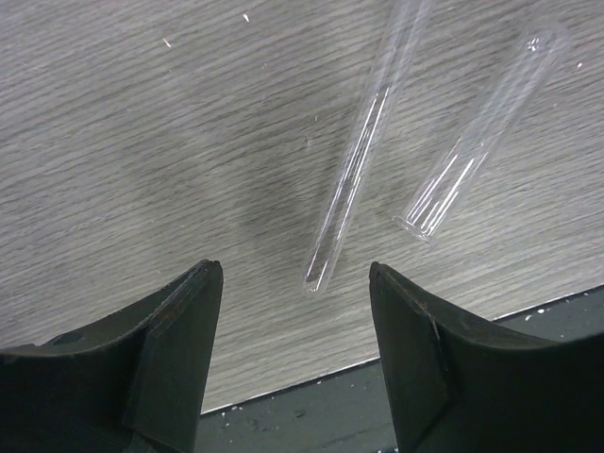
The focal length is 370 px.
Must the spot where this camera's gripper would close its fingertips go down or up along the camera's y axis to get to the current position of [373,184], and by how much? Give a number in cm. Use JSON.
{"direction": "up", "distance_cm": 3.8}

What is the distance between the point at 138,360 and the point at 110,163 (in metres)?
0.12

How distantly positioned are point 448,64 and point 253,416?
198mm

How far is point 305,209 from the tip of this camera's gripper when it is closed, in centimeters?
3.6

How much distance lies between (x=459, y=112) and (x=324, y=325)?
0.387 ft

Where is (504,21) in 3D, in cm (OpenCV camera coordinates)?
(8.5, -8.7, 15.4)

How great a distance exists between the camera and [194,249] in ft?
0.58

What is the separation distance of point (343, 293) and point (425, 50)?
0.12 m

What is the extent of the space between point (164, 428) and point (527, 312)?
178 mm

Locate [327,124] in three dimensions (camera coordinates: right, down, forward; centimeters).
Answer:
(1.1, -4.6, 16.3)

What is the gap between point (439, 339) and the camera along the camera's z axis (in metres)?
0.08

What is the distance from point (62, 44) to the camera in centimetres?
15.3

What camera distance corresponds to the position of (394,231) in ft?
0.57

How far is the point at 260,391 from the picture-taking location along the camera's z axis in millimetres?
196

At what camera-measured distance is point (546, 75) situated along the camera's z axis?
0.523ft

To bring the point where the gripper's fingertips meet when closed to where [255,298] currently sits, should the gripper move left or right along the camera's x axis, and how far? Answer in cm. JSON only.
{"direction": "left", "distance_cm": 2.0}

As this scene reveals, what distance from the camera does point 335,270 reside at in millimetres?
180

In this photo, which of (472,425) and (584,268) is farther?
(584,268)

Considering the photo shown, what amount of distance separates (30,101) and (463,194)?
7.76 inches

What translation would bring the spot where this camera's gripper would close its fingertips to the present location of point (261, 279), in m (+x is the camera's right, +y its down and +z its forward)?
(-0.017, 0.007, 0.031)

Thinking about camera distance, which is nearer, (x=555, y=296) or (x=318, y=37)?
(x=318, y=37)

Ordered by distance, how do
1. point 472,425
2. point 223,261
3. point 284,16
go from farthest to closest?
point 223,261 → point 284,16 → point 472,425

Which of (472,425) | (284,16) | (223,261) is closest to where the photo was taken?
(472,425)

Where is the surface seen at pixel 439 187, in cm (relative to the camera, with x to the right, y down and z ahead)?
(6.3, -1.9, 17.1)

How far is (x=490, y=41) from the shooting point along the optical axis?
15.6 cm

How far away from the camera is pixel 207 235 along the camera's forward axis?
0.17 meters
